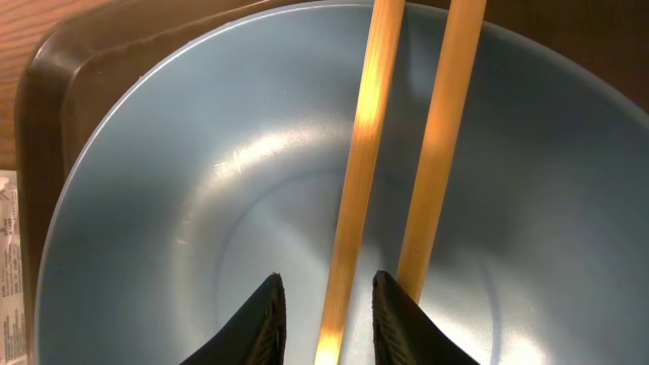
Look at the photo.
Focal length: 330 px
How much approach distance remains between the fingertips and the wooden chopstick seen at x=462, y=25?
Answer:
1.1 cm.
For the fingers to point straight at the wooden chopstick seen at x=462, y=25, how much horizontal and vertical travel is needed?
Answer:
Right by 3.2 cm, then up by 7.2 cm.
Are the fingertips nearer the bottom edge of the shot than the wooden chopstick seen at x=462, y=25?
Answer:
Yes.
